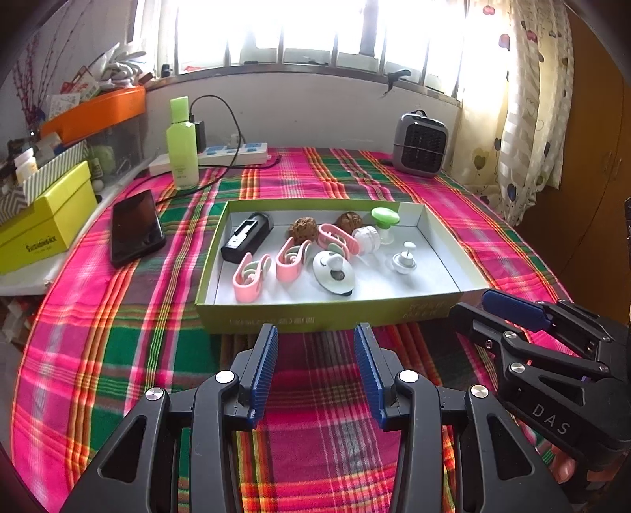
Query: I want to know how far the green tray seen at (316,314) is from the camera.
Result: 16 centimeters
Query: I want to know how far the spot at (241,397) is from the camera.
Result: 7 centimeters
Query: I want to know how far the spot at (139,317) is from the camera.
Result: 17 centimeters
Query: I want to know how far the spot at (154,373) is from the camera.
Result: 14 centimeters
